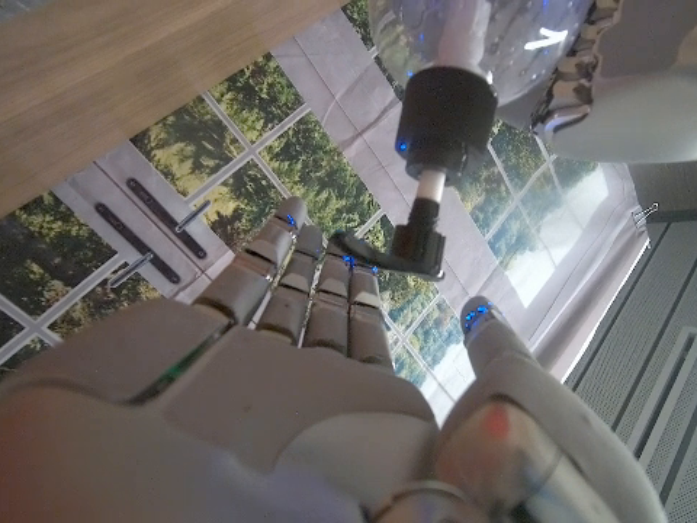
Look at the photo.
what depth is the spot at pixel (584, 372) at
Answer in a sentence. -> Looking through the camera, the spot at pixel (584, 372) is about 136.8 centimeters away.
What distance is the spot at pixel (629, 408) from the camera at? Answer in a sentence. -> The picture puts the spot at pixel (629, 408) at a depth of 117.1 centimeters.
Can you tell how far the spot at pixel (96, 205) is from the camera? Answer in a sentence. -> From the lens, the spot at pixel (96, 205) is about 43.2 centimeters away.
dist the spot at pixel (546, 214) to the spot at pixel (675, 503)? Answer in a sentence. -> Between the spot at pixel (546, 214) and the spot at pixel (675, 503), the distance is 101.7 centimeters.
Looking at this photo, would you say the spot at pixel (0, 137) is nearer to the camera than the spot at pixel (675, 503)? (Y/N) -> Y
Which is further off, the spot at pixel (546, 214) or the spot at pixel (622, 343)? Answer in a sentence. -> Of the two, the spot at pixel (546, 214) and the spot at pixel (622, 343), the farther is the spot at pixel (622, 343).
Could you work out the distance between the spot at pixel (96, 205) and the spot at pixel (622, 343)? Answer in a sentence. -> The distance separating the spot at pixel (96, 205) and the spot at pixel (622, 343) is roughly 184.9 centimeters.
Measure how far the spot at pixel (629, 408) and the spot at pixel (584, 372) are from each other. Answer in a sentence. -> distance from the spot at pixel (629, 408) to the spot at pixel (584, 372) is roughly 21.3 centimeters
